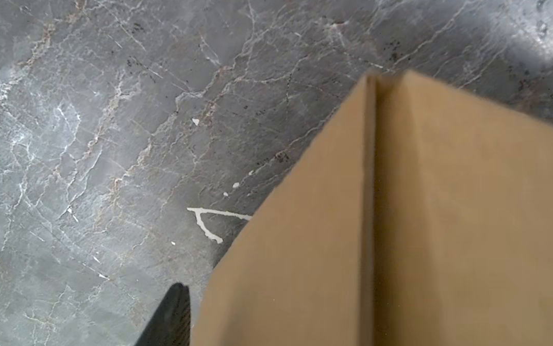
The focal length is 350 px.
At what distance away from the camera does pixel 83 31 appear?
11.7cm

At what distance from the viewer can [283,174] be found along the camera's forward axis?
0.15 meters

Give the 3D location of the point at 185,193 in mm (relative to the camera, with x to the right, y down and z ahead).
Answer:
(-43, 8, 161)

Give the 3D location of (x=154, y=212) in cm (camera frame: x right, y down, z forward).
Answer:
(-6.0, 1.7, 16.9)

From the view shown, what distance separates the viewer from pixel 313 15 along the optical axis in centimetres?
11.4

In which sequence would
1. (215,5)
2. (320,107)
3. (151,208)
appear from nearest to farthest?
1. (215,5)
2. (320,107)
3. (151,208)

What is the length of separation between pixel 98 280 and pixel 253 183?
0.377ft

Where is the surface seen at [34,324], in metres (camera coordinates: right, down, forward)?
(-0.159, 0.091, 0.230)

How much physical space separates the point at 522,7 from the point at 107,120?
0.16 meters

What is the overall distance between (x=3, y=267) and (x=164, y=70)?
0.538ft

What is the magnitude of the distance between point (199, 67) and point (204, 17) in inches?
0.70

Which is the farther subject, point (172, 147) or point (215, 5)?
point (172, 147)

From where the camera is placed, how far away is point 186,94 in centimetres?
13.1

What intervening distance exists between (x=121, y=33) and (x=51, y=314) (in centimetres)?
18.9

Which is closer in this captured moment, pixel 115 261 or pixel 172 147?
pixel 172 147

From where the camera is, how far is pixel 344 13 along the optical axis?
0.371ft

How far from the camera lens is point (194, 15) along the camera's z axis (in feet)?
0.37

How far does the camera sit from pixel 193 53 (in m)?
0.12

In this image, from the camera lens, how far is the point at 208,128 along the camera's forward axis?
0.460 ft

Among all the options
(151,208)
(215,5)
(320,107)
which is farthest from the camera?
(151,208)

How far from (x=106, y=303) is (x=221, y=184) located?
0.12m

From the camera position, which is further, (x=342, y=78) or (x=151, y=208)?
(x=151, y=208)

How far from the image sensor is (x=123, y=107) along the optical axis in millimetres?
136
